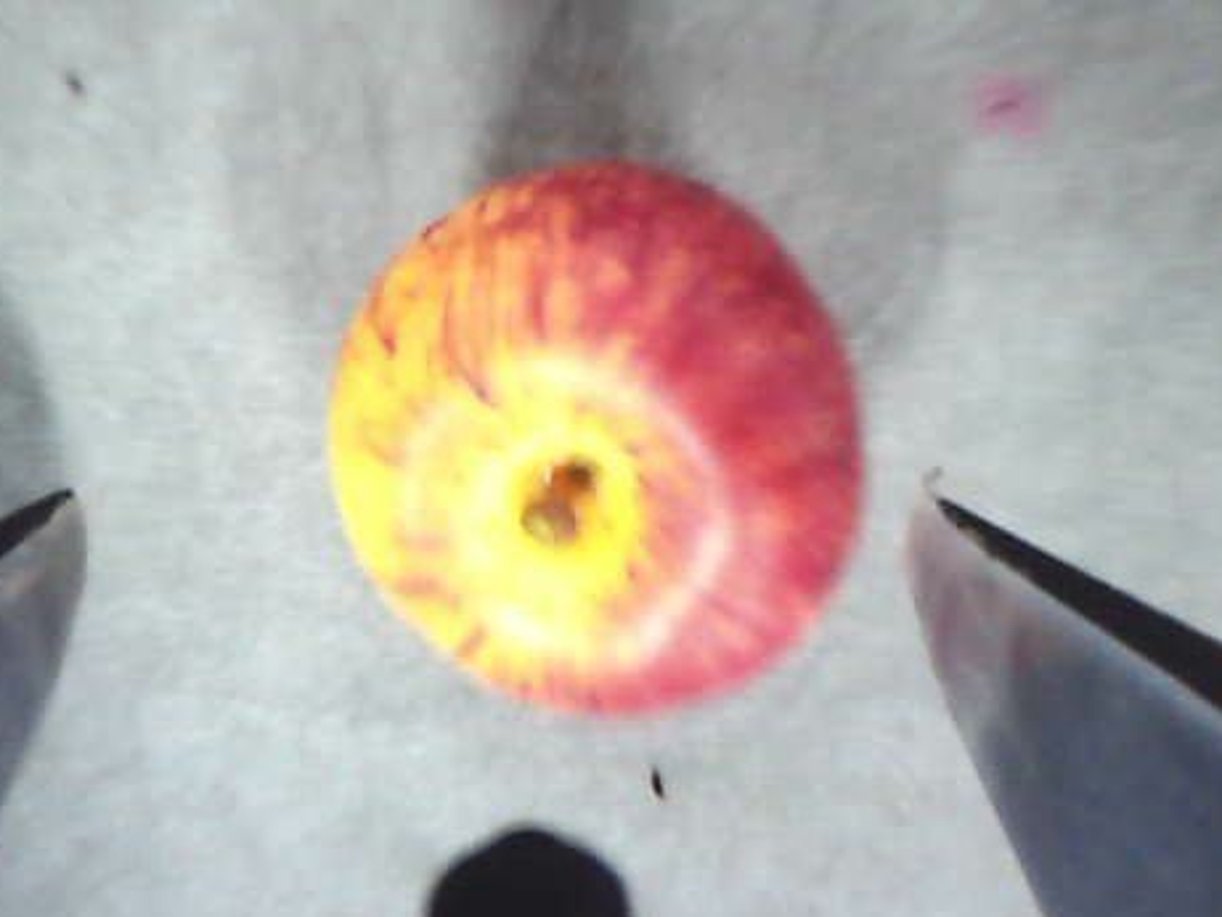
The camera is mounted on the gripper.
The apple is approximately 7 cm in width.
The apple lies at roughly 15 cm from the camera.
